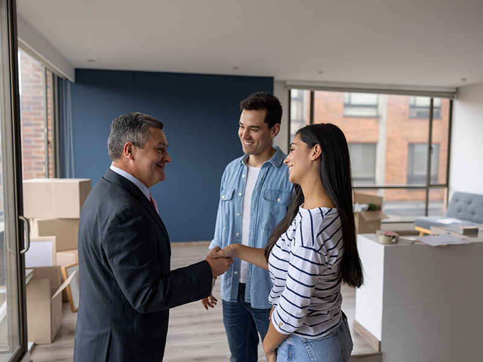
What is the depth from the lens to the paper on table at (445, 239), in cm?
244.5
